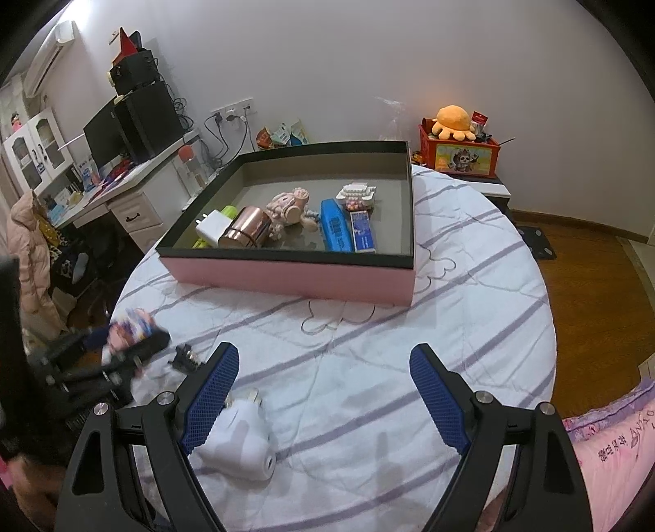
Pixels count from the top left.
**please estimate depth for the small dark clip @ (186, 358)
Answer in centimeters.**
It's about 20.6 cm away.

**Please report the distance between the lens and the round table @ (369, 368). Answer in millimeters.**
182 mm or so.

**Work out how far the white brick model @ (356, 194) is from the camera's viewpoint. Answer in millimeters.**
It's about 281 mm away.

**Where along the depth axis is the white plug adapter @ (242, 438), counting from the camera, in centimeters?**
About 13.0 cm from the camera.

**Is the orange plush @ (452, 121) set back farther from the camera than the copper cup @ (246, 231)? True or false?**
True.

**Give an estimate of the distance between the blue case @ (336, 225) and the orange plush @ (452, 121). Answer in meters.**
They're about 0.896 m apart.

